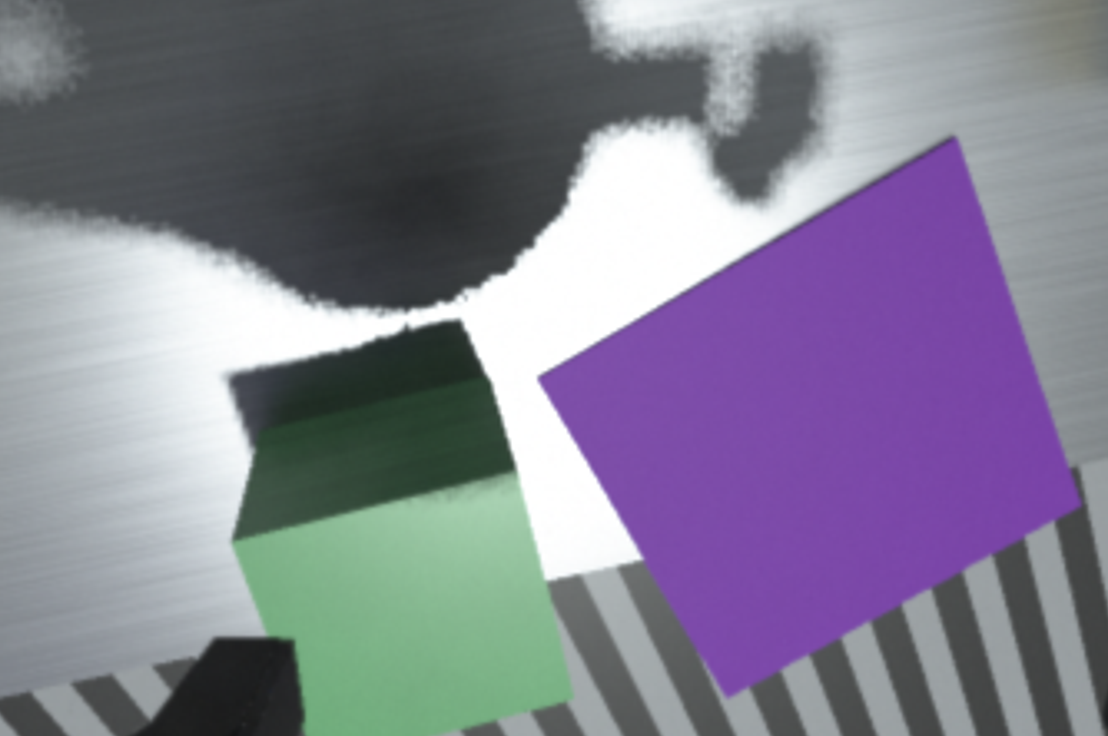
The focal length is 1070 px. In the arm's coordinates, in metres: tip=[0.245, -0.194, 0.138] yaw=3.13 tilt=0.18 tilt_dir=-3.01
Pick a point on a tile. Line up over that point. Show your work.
Tile: at (824, 422)
Spot straight below the gripper: (553, 356)
Offset right in the picture ≈ 0.063 m
Offset up in the picture ≈ -0.018 m
Picture right, in the arm's axes = (cos(yaw), sin(yaw)) = (cos(3.13), sin(3.13)) = (-1.000, 0.012)
Picture up, in the arm's axes = (-sin(yaw), cos(yaw)) = (-0.012, -1.000)
Move = offset right × picture right + offset up × picture up = 0.063 × (-1.000, 0.012) + (-0.018) × (-0.012, -1.000) = (-0.063, 0.019) m
Goal = tip + move = (0.245, -0.194) + (-0.063, 0.019) = (0.182, -0.175) m
Distance to move = √((-0.063)² + 0.019²) = 0.066 m
Lined up before the move (within 0.02 m)? 0.066 ≥ 0.02, so no
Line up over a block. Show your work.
Block: at (399, 568)
Spot straight below the gripper: (553, 356)
Offset right in the picture ≈ -0.035 m
Offset up in the picture ≈ -0.020 m
Picture right, in the arm's axes = (cos(yaw), sin(yaw)) = (cos(3.13), sin(3.13)) = (-1.000, 0.012)
Picture up, in the arm's axes = (-sin(yaw), cos(yaw)) = (-0.012, -1.000)
Move = offset right × picture right + offset up × picture up = -0.035 × (-1.000, 0.012) + (-0.020) × (-0.012, -1.000) = (0.035, 0.020) m
Goal = tip + move = (0.245, -0.194) + (0.035, 0.020) = (0.280, -0.174) m
Distance to move = √(0.035² + 0.020²) = 0.040 m
Lined up before the move (within 0.02 m)? 0.040 ≥ 0.02, so no
